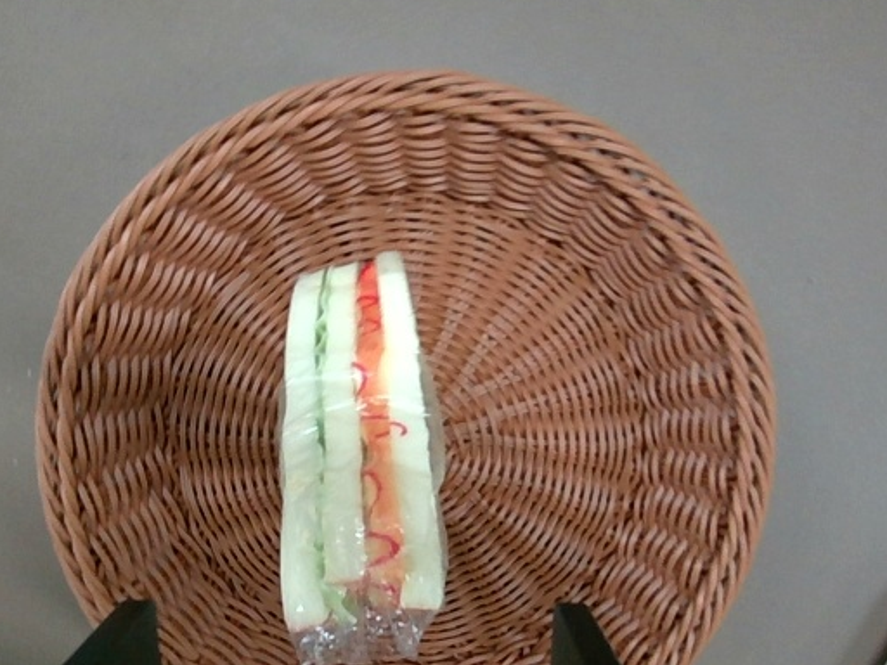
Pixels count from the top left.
If this photo were rotated 180 degrees, would the basket seen at x=598, y=407 end up left of centre? Yes
Stitching this image onto the left end of a panorama, would the basket seen at x=598, y=407 sit nearer the stitch line than the far edge? Yes
